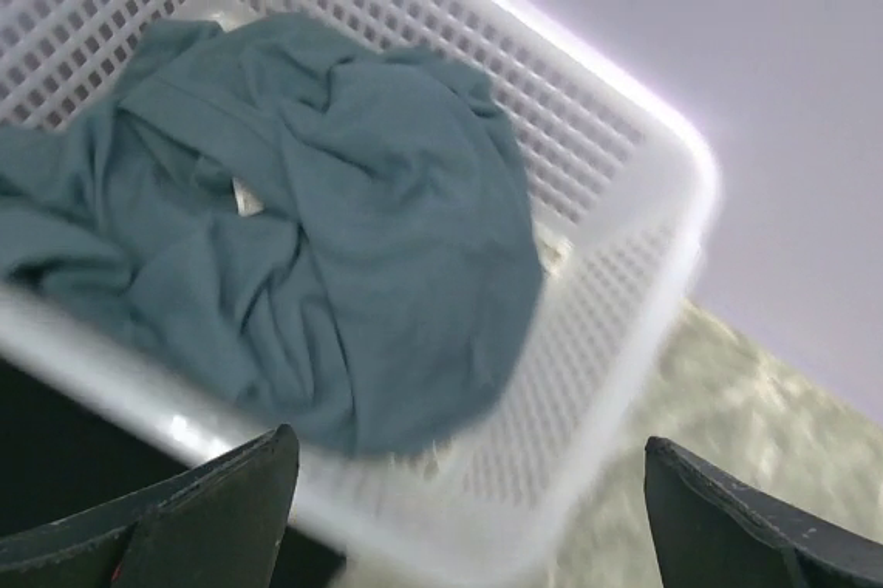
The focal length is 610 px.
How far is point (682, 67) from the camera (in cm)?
29.1
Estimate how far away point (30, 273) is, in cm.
25.5
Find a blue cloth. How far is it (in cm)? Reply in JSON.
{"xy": [359, 313], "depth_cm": 30.3}
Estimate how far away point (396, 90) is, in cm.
30.7
